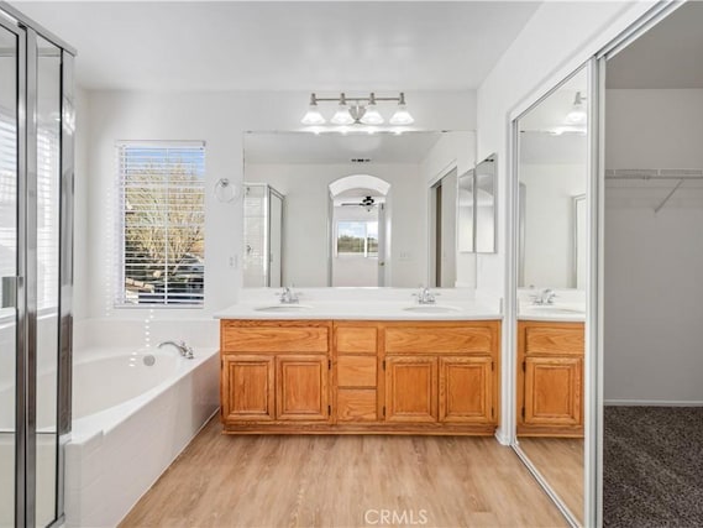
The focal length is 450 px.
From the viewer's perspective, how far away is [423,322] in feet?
9.58

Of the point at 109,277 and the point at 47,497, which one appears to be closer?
the point at 47,497

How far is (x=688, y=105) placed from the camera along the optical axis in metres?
2.17

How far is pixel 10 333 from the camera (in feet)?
5.41

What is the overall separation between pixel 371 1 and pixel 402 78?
0.99 meters

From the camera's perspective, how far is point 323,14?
236 cm

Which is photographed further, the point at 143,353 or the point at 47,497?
the point at 143,353

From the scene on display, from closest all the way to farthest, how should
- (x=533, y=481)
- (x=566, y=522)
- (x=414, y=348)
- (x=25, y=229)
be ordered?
(x=25, y=229) < (x=566, y=522) < (x=533, y=481) < (x=414, y=348)

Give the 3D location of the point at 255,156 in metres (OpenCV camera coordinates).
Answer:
(-0.75, -0.84, 3.55)

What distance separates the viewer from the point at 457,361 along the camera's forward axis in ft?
9.57

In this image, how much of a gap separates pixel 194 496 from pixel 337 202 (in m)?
2.22

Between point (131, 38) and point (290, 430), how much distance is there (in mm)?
2582

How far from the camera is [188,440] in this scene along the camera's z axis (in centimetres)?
285

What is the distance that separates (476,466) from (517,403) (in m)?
0.46

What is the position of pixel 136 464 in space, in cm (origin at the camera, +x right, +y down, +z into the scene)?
(-104, 97, 221)

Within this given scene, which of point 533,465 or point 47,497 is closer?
point 47,497

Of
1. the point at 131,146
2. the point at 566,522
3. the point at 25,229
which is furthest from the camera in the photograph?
the point at 131,146

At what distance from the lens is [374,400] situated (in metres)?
2.94

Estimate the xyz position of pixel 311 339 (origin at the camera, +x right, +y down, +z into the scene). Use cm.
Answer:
(-26, 49, 294)

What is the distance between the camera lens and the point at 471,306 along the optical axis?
337cm

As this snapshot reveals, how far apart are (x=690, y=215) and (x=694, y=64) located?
74 cm

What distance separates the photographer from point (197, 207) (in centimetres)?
357

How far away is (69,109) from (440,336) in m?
2.30
